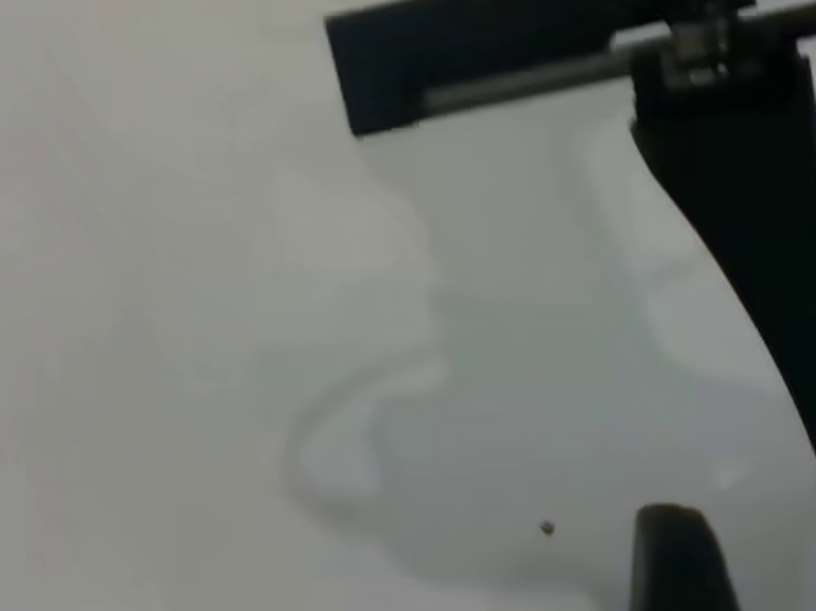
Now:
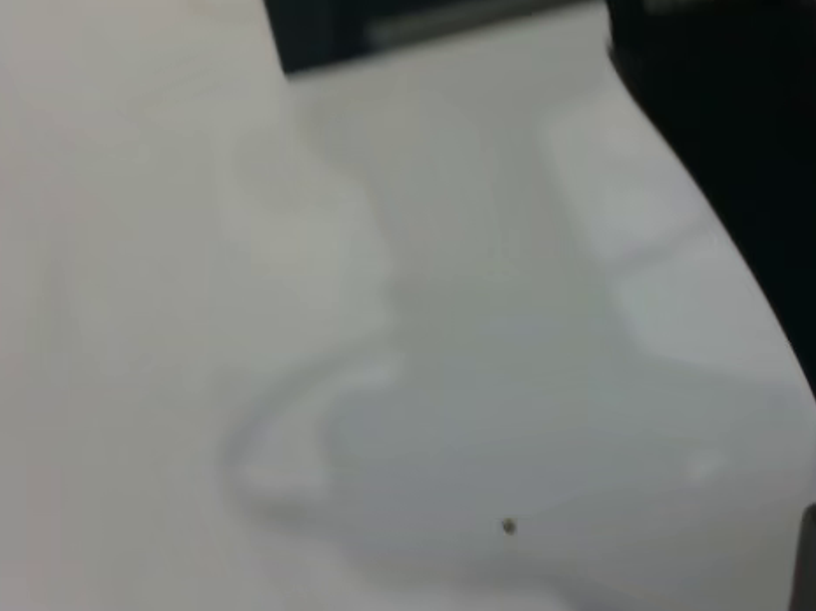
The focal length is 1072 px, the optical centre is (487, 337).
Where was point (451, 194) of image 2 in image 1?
[494, 213]
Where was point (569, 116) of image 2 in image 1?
[606, 140]
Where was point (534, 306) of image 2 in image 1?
[570, 321]
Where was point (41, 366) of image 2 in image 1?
[114, 370]
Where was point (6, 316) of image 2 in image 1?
[82, 324]
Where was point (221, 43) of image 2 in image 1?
[281, 67]
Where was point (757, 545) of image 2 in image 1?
[776, 550]
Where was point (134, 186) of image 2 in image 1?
[199, 204]
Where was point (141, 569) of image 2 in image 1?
[205, 560]
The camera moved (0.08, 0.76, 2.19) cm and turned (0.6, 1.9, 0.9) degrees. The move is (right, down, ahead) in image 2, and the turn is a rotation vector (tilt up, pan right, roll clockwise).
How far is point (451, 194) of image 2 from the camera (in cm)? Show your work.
Match in image 1: (494, 213)
Lens distortion: small
Corrected for the turn = (494, 213) rotated by (-0.6, -1.9, -0.9) degrees = (457, 225)
Shift in y = 225 − 194 = 31 px
Pixels from centre = 225 − 337 = -112 px
Depth = (focal length × move down − pixels from centre × move ahead) / shift = (1072 × 0.76 − (-112) × 2.19) / 31 = (814.72 − (-245.28)) / 31 = 1060 / 31 = 34.2 cm
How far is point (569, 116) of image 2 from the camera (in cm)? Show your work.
Match in image 1: (606, 140)
Lens distortion: small
Corrected for the turn = (606, 140) rotated by (-0.6, -1.9, -0.9) degrees = (567, 151)
Shift in y = 151 − 116 = 35 px
Pixels from centre = 151 − 337 = -186 px
Depth = (focal length × move down − pixels from centre × move ahead) / shift = (1072 × 0.76 − (-186) × 2.19) / 35 = (814.72 − (-407.34)) / 35 = 1222.06 / 35 = 34.9 cm
